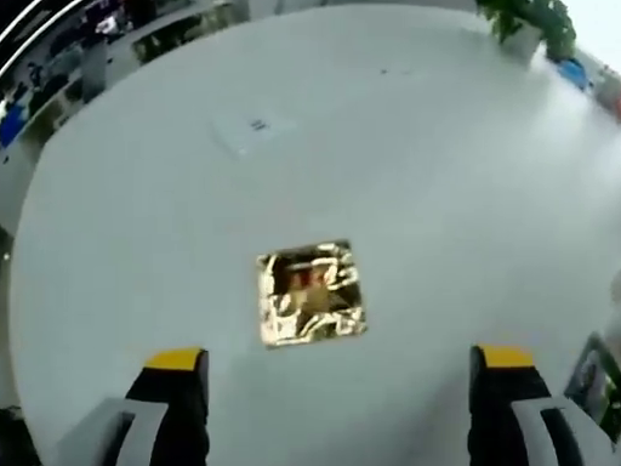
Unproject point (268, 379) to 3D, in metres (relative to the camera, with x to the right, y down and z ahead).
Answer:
(-0.026, 0.086, 0.134)

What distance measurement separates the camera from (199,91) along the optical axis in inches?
12.53

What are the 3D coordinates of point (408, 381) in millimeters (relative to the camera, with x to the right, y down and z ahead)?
(55, 87, 125)

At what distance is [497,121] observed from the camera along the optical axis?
24.0 cm

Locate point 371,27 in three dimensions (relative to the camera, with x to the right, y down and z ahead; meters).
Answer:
(0.130, -0.479, 0.447)

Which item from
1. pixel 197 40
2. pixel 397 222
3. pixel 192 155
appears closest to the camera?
pixel 397 222

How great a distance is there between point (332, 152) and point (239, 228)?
10.4 cm

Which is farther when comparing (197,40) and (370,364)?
(197,40)

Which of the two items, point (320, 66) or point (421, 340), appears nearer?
point (421, 340)

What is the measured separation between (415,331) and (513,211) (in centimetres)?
14.3

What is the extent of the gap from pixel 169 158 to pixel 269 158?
120 millimetres

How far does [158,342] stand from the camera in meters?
0.148

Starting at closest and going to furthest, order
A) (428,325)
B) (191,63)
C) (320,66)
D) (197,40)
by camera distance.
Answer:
(428,325)
(320,66)
(191,63)
(197,40)

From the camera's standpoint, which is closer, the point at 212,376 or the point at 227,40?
the point at 212,376

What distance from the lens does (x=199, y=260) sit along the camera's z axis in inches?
6.99

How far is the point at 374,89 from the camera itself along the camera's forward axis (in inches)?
10.87

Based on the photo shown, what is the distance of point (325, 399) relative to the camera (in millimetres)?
125

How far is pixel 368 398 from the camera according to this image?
4.84 inches

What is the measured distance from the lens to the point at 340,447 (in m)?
0.109

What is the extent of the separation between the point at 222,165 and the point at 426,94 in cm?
25.8

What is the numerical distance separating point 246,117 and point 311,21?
472 millimetres

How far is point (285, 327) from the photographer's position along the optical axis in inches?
5.87

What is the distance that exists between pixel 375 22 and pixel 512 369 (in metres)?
0.724
